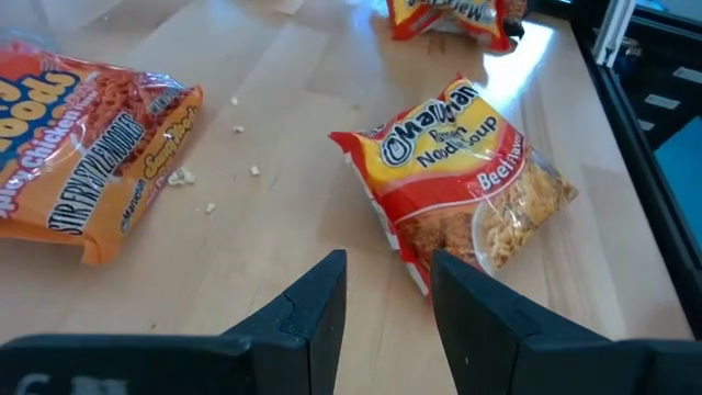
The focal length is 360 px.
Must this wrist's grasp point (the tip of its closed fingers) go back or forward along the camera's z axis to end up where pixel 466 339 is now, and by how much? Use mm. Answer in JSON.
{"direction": "back", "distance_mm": 31}

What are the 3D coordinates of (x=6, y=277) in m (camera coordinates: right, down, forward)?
(-0.161, 0.035, 0.163)

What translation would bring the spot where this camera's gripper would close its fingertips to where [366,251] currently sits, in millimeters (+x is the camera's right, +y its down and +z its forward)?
(-3, 10, 95)

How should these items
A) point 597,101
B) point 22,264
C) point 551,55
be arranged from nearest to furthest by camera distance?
point 22,264 → point 597,101 → point 551,55

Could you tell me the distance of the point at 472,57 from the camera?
370 mm

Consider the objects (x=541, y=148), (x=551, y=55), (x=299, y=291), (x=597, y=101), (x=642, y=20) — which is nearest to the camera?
(x=299, y=291)

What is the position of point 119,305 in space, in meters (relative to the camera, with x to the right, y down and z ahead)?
(-0.109, 0.049, 0.164)

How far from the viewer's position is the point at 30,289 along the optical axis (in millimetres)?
161

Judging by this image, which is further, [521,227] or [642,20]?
[642,20]

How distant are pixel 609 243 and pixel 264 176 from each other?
0.778ft

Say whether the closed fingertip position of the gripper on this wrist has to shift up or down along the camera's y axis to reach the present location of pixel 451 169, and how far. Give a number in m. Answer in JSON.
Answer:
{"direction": "up", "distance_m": 0.036}

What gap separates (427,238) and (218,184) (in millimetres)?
127

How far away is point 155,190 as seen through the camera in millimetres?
200

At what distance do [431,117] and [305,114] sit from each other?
0.344ft

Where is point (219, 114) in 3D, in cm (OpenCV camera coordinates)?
(-9.6, -6.2, 25.2)

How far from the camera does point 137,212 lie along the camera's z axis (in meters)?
0.183

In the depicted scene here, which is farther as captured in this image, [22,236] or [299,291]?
[22,236]

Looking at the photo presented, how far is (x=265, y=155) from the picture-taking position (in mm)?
236

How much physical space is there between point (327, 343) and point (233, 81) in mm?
255

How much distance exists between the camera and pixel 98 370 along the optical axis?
36 millimetres

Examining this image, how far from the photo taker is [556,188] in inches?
8.10

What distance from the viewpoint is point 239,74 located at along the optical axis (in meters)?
0.284

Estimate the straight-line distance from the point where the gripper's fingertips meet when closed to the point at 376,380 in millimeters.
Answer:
84

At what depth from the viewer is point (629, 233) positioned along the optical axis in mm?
251

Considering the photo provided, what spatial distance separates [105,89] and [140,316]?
123mm

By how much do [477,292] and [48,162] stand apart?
0.618ft

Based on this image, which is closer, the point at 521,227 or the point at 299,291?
the point at 299,291
